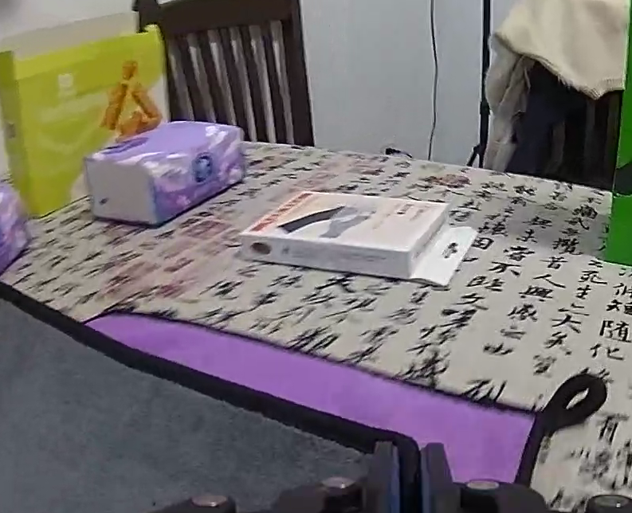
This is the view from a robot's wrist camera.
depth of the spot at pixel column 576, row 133 46.6 in
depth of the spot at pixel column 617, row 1 40.8 in
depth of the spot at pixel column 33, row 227 22.6 in
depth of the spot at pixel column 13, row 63 20.7 in
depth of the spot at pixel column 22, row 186 23.2 in
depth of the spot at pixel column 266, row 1 46.0 in
